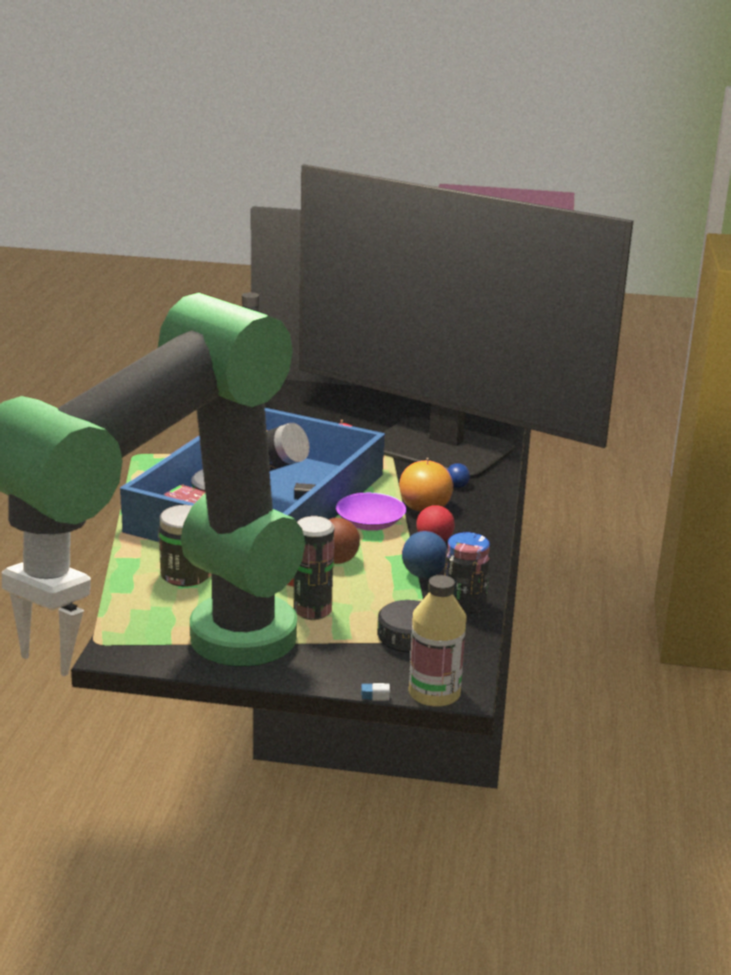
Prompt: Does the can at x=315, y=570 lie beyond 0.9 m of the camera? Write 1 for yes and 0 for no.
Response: 1

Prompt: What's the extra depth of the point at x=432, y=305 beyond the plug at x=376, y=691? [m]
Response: 0.61 m

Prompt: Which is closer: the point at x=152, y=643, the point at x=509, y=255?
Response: the point at x=152, y=643

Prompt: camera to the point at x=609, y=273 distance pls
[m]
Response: 2.06 m

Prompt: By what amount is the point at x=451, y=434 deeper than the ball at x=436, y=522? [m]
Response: 0.34 m

